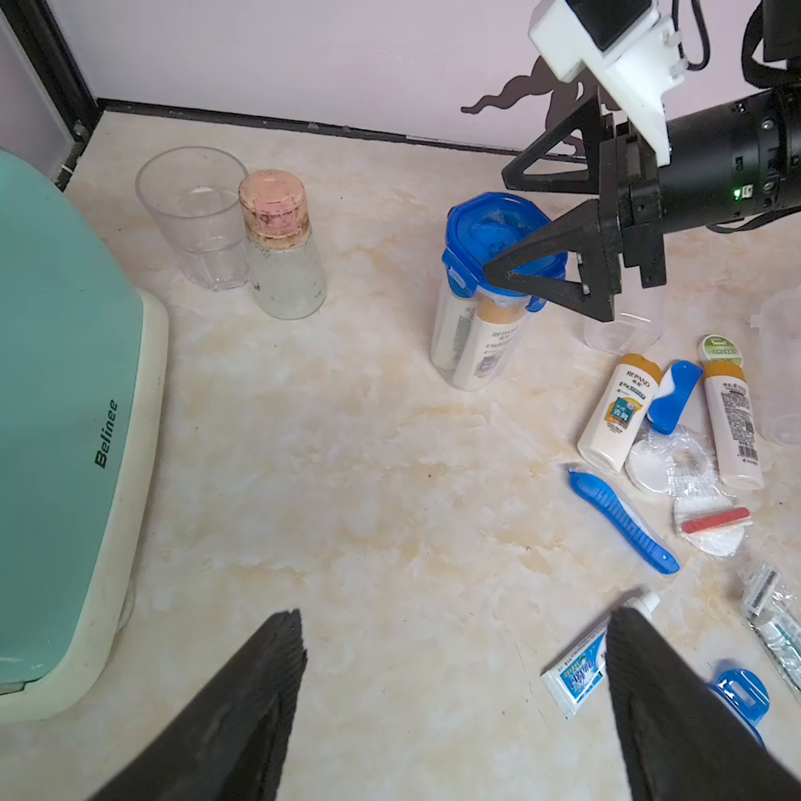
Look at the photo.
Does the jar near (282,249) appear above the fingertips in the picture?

Yes.

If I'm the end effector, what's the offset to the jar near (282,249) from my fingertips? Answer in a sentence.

The move is 0.131 metres left, 0.018 metres up and 0.297 metres forward.

